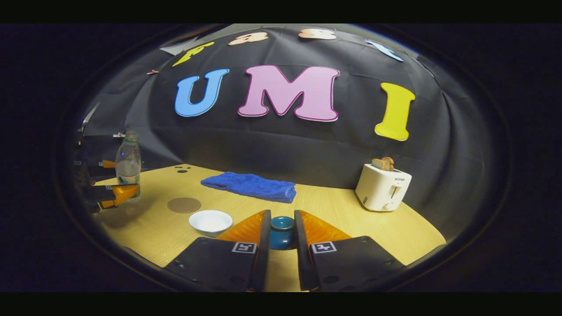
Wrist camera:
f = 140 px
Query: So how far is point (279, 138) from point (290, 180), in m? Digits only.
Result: 0.211
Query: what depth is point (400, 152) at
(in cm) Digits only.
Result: 45.0
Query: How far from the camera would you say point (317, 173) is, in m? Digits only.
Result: 0.572
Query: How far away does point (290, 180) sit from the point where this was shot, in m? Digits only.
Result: 0.607
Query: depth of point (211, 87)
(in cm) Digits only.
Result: 53.4
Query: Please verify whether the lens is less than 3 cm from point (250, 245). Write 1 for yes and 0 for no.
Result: 0
